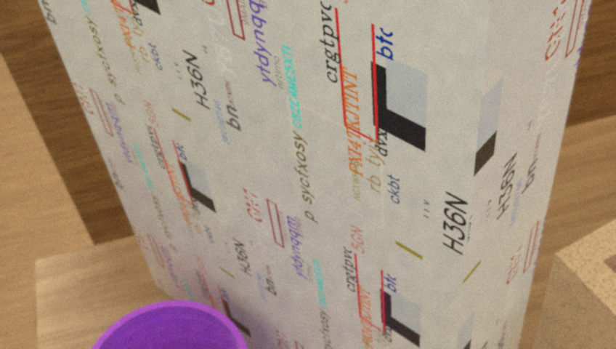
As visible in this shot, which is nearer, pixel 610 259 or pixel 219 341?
pixel 610 259

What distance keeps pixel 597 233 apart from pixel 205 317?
17.1cm

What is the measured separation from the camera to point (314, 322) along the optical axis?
0.332m

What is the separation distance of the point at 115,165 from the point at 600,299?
0.218 m

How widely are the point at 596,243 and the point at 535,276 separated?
13.7 cm

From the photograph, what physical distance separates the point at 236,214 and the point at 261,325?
8.5 cm

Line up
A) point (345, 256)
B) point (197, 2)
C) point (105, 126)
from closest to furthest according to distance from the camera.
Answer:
point (197, 2), point (345, 256), point (105, 126)

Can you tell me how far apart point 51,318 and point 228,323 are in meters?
0.150

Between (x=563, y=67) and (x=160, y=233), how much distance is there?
0.234 m

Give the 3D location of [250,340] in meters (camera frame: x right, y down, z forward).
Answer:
(-0.029, 0.084, 0.407)

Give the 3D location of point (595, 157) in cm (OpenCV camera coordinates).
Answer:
(17.7, -1.1, 49.6)

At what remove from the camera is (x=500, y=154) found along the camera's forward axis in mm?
207

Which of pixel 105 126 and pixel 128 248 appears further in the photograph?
pixel 128 248

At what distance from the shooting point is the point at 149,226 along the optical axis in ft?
1.309

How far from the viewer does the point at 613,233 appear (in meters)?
0.313

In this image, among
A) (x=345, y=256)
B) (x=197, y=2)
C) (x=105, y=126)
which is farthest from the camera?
(x=105, y=126)

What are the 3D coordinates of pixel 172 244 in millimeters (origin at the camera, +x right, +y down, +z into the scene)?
(-66, 34, 392)

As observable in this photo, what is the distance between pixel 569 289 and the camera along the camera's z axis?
31.1 centimetres

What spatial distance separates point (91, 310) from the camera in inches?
17.89

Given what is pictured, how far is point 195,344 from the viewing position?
386mm

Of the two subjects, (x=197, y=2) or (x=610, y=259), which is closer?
(x=197, y=2)

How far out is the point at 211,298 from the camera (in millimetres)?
405

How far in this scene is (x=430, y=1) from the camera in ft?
0.556
